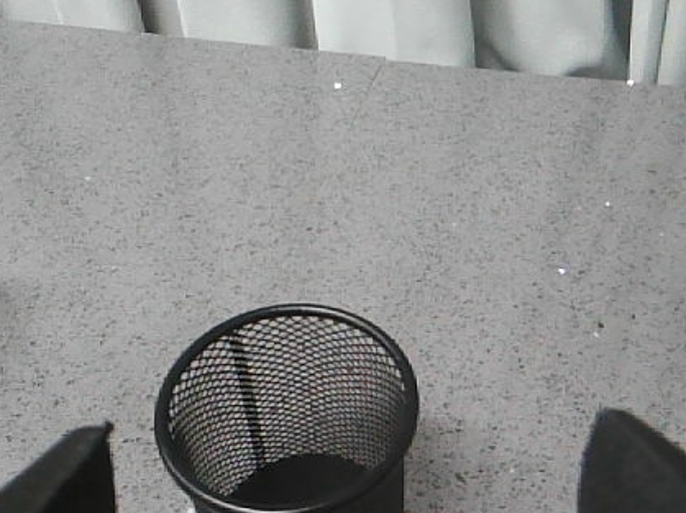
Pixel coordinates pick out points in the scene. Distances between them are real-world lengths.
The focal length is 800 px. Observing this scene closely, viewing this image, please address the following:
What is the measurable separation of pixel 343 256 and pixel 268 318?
16.6cm

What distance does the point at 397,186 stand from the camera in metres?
0.517

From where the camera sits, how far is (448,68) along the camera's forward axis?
62.4cm

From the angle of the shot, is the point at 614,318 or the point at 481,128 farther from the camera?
the point at 481,128

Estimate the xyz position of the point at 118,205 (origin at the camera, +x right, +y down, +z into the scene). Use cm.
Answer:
(-14.2, -3.2, 51.3)

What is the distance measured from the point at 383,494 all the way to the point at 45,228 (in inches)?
12.66

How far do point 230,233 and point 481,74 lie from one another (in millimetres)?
248

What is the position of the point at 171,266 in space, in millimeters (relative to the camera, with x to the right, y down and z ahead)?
(-99, 6, 467)

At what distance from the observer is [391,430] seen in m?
0.289

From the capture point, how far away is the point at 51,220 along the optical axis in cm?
50.4

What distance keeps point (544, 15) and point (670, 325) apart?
1.015 feet

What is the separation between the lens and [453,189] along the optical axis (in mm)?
511

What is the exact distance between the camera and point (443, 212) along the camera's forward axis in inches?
19.47

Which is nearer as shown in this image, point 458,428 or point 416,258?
point 458,428

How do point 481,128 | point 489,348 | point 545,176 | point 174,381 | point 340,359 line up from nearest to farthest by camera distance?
1. point 174,381
2. point 340,359
3. point 489,348
4. point 545,176
5. point 481,128

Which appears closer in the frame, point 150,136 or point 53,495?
point 53,495

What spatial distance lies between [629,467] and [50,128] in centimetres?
55.9

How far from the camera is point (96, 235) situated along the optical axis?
1.616 feet

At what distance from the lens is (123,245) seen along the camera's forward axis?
483mm

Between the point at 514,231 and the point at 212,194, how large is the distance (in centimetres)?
19.3

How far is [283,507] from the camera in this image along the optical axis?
0.243 m

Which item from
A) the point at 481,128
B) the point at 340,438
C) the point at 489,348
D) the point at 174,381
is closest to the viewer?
the point at 174,381

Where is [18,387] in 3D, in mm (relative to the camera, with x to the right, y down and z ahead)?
(-162, 66, 405)
